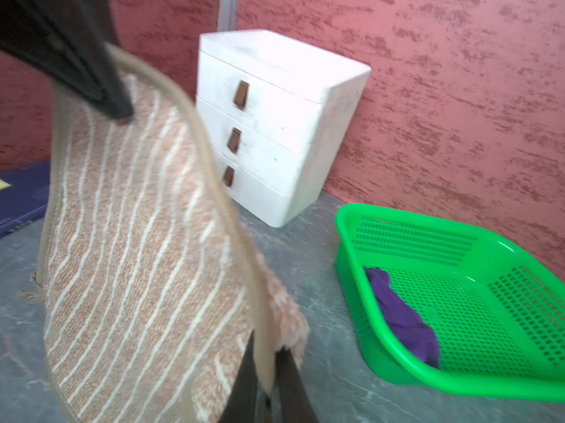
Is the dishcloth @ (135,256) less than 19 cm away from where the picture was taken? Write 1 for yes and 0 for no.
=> 1
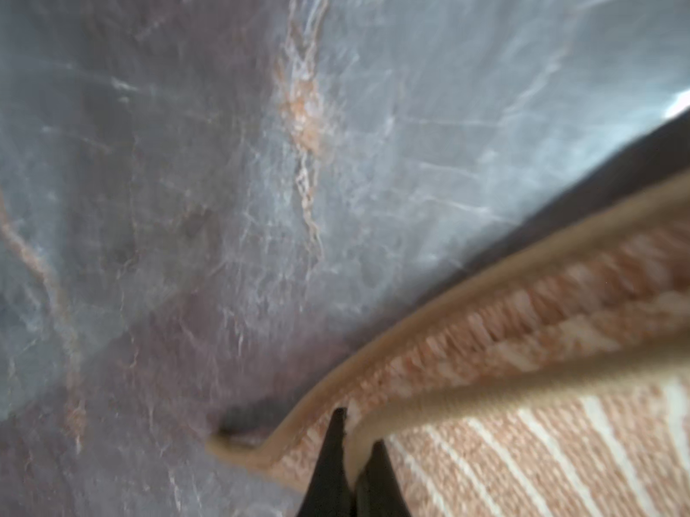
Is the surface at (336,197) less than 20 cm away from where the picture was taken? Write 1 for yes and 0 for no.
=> 1
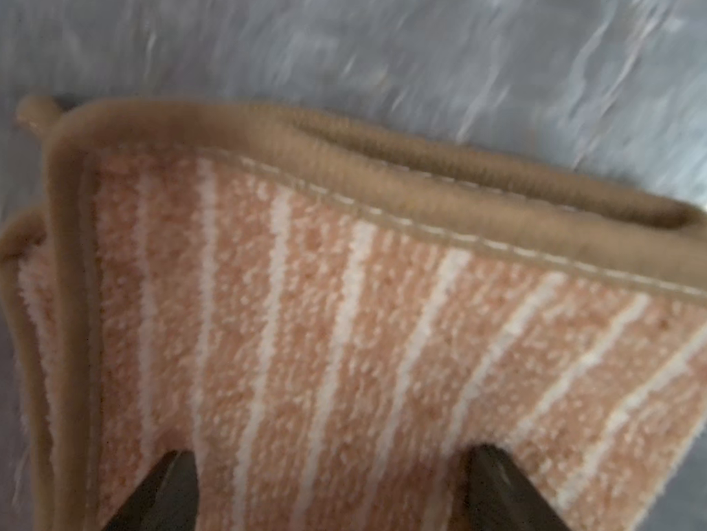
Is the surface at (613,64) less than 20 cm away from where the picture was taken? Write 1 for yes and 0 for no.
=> 1
